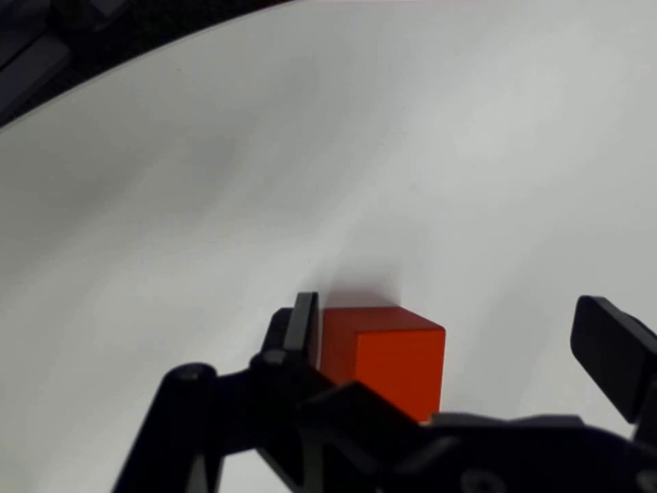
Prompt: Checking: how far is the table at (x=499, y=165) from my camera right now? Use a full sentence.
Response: The table at (x=499, y=165) sits 30.2 centimetres from the camera.

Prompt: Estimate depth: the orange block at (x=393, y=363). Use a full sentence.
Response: The estimated depth of the orange block at (x=393, y=363) from the camera is 24.3 centimetres.

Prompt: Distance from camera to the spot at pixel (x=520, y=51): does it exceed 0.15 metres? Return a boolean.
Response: true

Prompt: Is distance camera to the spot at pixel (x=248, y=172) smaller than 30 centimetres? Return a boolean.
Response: true

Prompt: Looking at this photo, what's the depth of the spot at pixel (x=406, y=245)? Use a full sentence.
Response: The camera sees the spot at pixel (x=406, y=245) at a depth of 28.8 centimetres.

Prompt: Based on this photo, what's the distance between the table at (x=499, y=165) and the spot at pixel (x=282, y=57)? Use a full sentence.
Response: A string stretched from the table at (x=499, y=165) to the spot at pixel (x=282, y=57) would measure 14.4 centimetres.

